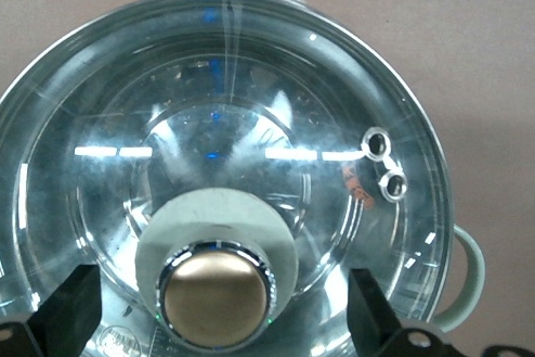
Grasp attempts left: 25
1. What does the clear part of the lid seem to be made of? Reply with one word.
Glass
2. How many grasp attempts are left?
There are 25 grasp attempts left.
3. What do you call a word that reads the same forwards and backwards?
A palindrome
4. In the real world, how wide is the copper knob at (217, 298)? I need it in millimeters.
About 37 mm
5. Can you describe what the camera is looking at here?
A round pot with a clear lid is seen from above, with a metallic-topped knob on the lid and a pale green handle at the side. It sits on a plain brownish surface, and two dark gripper fingers reach in from the bottom edge. Bright lights are reflected in the lid.
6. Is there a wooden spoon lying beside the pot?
No, there isn't one.
